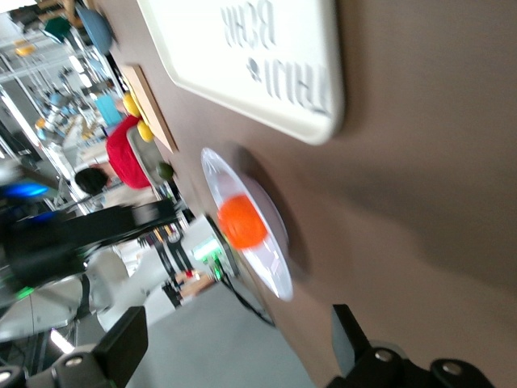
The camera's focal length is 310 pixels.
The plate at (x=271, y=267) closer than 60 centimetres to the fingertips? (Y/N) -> Y.
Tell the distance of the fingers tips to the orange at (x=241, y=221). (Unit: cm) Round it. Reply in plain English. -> Distance from the fingertips to the orange at (x=241, y=221): 21 centimetres.
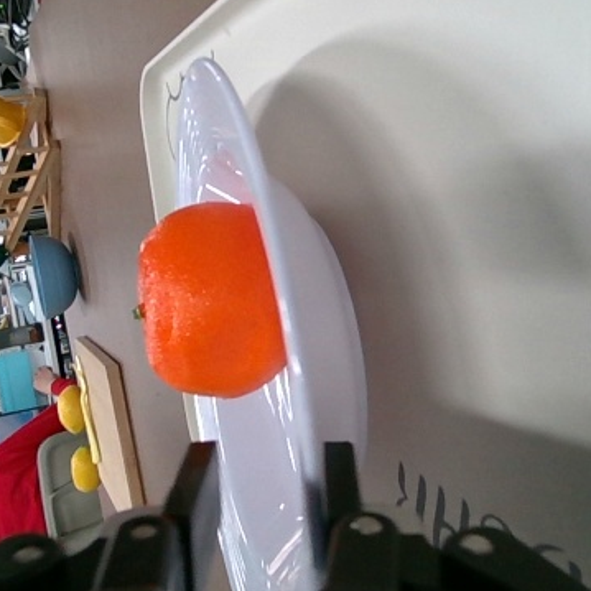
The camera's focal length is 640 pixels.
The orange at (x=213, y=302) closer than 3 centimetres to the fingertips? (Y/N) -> N.
